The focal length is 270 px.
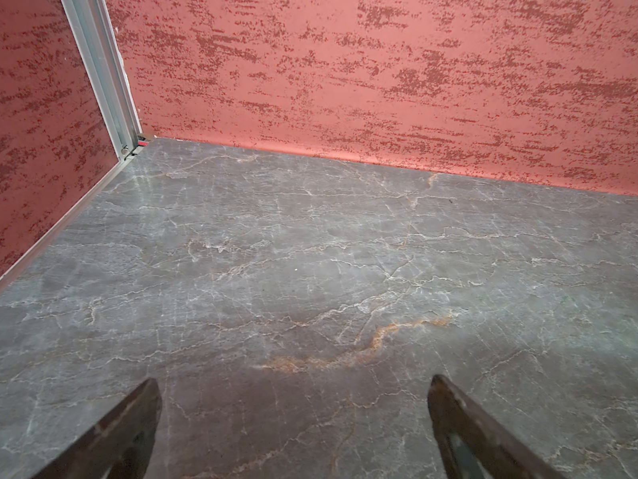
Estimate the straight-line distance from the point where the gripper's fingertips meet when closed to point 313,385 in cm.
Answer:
10.3

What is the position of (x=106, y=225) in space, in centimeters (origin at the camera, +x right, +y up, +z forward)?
(-21.9, 1.3, 25.6)

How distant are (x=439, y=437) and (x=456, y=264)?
23.1cm

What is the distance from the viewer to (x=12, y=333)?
17.4 cm

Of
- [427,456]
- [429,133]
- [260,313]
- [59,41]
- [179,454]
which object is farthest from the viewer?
[429,133]

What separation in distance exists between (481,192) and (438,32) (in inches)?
8.10

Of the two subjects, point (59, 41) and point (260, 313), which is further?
point (59, 41)

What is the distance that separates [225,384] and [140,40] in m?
0.419

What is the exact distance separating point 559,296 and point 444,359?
0.159 metres

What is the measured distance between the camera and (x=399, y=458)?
0.553 ft

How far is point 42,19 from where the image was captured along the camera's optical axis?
26.5 centimetres

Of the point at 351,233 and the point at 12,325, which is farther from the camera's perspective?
the point at 351,233

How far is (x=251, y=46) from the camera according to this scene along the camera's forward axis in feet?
1.137

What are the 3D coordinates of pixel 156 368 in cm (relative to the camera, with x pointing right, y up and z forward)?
(-11.3, -8.3, 17.7)

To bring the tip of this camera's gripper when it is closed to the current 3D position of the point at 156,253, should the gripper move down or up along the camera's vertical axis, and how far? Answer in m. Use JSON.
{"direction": "up", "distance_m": 0.037}

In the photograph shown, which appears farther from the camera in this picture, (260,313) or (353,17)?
(353,17)

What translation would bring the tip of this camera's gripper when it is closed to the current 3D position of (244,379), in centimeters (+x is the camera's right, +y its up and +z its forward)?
(-4.3, -4.1, 8.7)

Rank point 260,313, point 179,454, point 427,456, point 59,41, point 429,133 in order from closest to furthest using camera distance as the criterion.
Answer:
point 179,454, point 427,456, point 260,313, point 59,41, point 429,133

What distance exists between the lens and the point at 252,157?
387mm

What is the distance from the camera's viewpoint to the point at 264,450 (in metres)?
0.158

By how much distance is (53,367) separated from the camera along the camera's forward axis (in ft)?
0.541

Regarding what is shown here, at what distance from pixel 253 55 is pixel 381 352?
0.370m

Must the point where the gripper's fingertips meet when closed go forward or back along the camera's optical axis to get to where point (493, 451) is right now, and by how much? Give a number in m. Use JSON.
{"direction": "back", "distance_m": 0.025}

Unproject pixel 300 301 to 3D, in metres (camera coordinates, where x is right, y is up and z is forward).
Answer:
(-0.017, -0.051, 0.233)

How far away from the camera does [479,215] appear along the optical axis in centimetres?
36.7

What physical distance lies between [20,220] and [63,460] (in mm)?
345

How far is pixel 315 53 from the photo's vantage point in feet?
1.162
